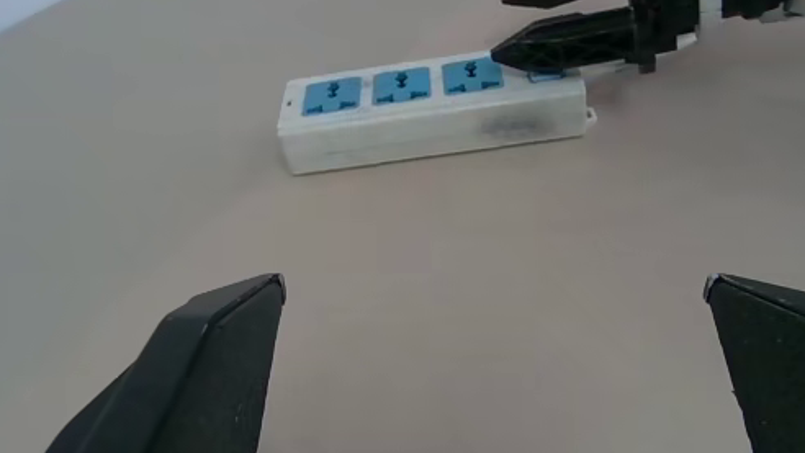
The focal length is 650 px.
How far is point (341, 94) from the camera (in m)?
0.382
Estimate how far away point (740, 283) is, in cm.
9.3
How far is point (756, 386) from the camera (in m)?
0.089
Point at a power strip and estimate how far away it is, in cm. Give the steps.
Location: (427, 115)
Edge pixels: (276, 129), (584, 86)
Apparent size = √((584 − 276)² + (129 − 86)²) = 311 px
Physical size ≈ 17.3 cm
Depth = focal length × physical size ÷ apparent size = 650 × 17.3 ÷ 311 = 36.2 cm
